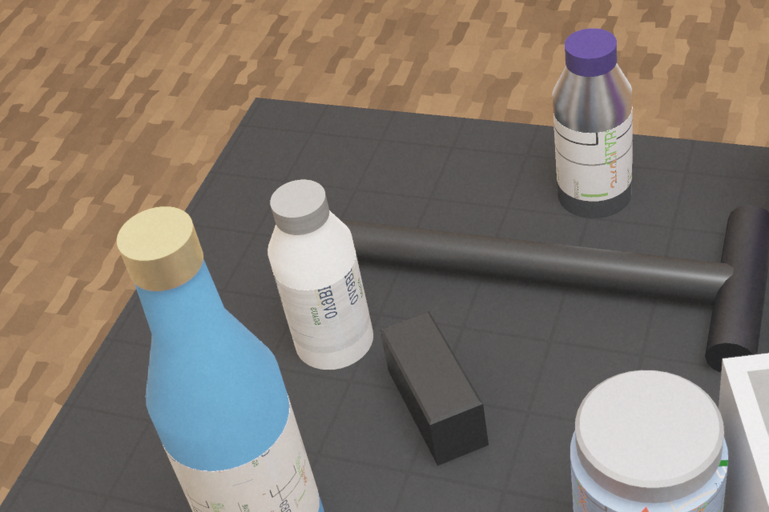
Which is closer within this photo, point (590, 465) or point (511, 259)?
point (590, 465)

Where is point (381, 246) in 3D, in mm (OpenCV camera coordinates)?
(-2, -6, 751)

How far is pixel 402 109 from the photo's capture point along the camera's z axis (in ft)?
7.273

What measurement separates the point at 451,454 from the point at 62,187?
66.12 inches

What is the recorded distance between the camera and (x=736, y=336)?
0.654 metres

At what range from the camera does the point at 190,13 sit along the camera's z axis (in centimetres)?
255.1

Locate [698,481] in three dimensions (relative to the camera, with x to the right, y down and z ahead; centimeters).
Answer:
(12.7, 9.1, 49.1)

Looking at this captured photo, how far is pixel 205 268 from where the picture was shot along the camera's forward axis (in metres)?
0.484

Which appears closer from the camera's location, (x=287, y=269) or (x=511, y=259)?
(x=287, y=269)

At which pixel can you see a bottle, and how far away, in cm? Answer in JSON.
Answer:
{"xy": [593, 127], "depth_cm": 72.0}

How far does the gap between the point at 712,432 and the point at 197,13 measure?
219.4 centimetres

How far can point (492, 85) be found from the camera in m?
2.230

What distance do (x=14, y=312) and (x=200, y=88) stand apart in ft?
2.006

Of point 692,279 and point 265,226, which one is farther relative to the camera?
point 265,226

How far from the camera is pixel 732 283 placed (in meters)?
0.682

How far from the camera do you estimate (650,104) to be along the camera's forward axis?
2.127 metres

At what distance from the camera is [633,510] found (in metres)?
0.499
